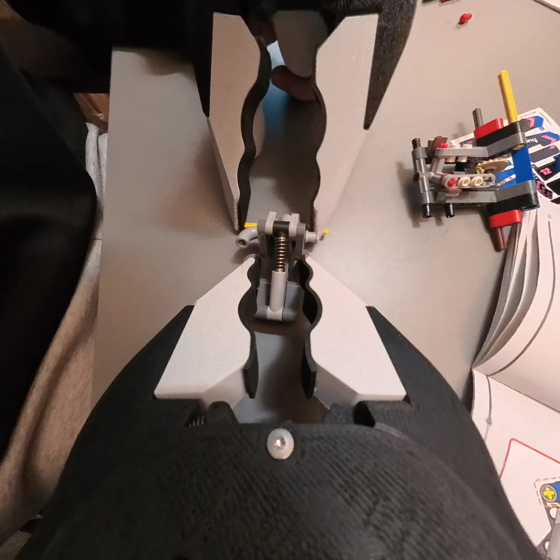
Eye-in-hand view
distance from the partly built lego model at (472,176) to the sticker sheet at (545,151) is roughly 9.6 centimeters
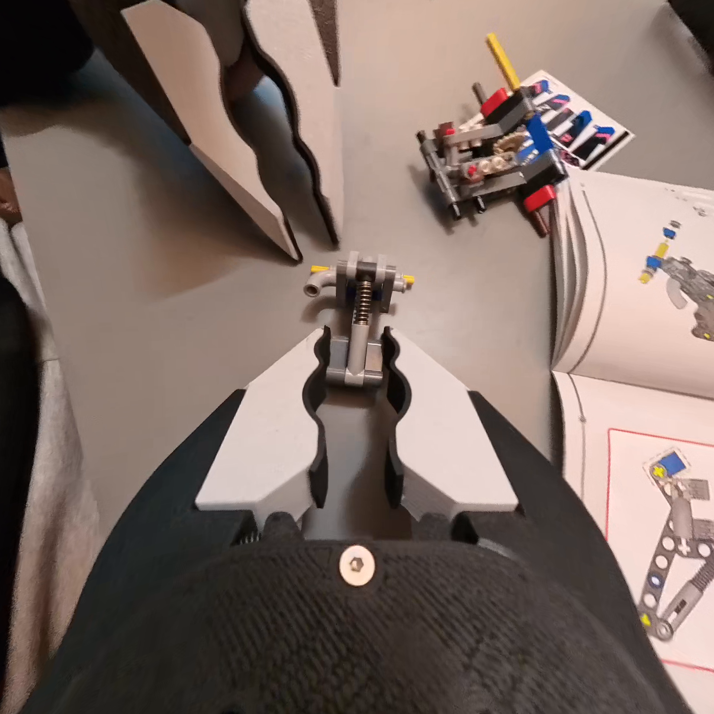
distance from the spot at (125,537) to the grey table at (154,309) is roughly 13.2 centimeters
